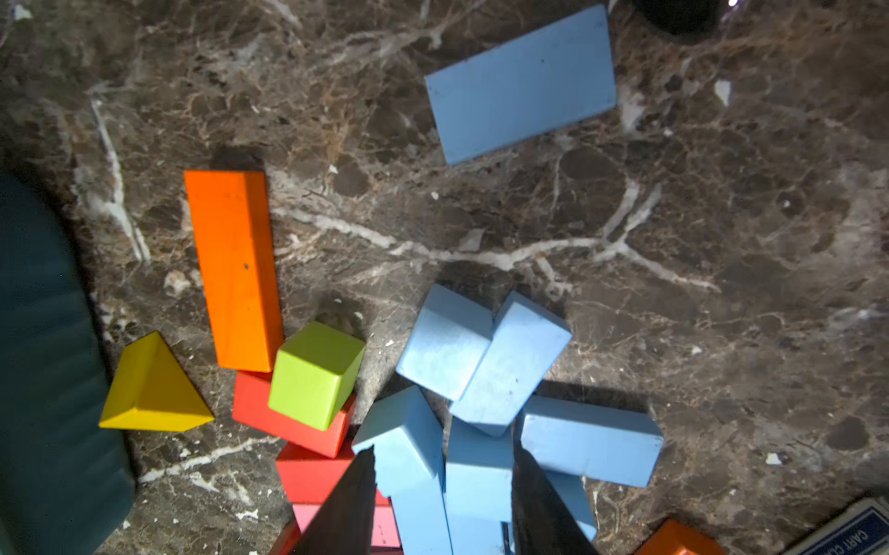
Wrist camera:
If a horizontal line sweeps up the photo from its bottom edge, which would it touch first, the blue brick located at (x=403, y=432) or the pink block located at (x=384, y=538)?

the pink block

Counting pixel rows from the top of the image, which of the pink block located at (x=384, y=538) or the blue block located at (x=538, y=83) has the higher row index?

the pink block

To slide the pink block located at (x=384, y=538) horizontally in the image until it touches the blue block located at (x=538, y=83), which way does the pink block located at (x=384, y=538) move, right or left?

right

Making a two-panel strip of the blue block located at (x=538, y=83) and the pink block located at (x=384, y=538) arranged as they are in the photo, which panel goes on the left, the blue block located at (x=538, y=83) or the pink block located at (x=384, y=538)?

the pink block

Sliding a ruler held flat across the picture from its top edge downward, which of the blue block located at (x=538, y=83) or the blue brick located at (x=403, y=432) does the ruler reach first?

the blue block

